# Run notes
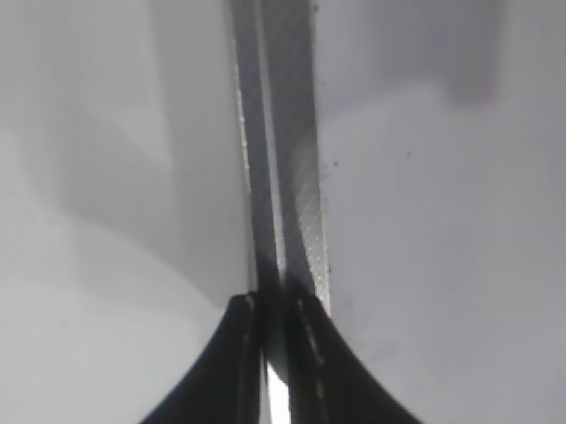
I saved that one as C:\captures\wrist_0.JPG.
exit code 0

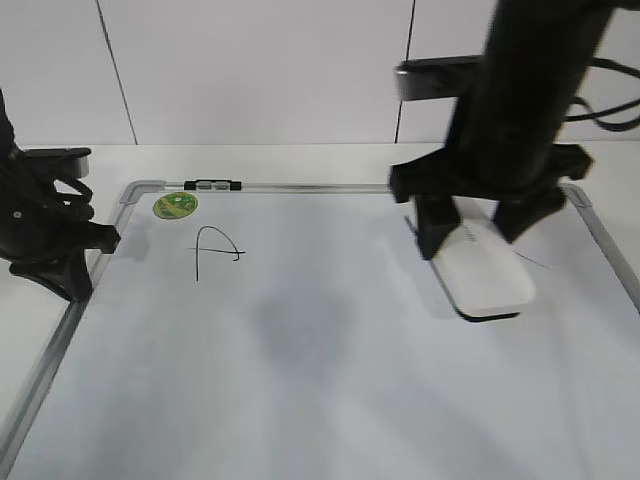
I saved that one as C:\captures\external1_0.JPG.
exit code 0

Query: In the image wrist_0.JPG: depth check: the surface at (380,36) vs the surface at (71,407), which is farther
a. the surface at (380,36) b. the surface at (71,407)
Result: b. the surface at (71,407)
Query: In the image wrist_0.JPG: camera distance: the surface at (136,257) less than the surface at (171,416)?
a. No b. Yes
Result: a. No
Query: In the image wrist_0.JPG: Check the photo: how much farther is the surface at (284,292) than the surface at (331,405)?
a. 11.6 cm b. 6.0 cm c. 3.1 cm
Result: b. 6.0 cm
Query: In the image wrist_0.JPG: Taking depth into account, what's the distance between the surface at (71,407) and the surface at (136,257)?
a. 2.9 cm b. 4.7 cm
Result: b. 4.7 cm
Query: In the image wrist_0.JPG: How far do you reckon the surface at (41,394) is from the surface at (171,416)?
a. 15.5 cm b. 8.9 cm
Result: b. 8.9 cm
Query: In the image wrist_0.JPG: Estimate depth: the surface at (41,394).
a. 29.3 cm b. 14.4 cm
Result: b. 14.4 cm
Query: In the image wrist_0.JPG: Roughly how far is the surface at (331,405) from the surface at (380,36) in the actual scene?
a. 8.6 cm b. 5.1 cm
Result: a. 8.6 cm
